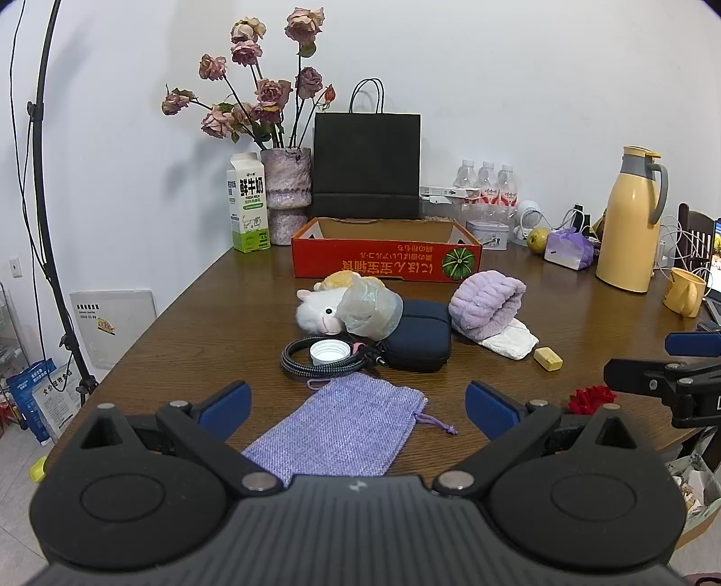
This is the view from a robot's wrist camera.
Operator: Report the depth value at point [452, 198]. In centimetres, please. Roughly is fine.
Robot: About 77 centimetres.
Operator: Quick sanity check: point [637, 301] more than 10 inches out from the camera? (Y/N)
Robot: Y.
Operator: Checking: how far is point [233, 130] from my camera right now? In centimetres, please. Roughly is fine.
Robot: About 63 centimetres.
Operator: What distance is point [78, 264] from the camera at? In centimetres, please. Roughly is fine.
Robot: About 89 centimetres.
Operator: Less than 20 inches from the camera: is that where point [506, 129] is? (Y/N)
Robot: N.
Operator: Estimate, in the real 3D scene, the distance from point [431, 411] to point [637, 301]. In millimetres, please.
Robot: About 554 millimetres.
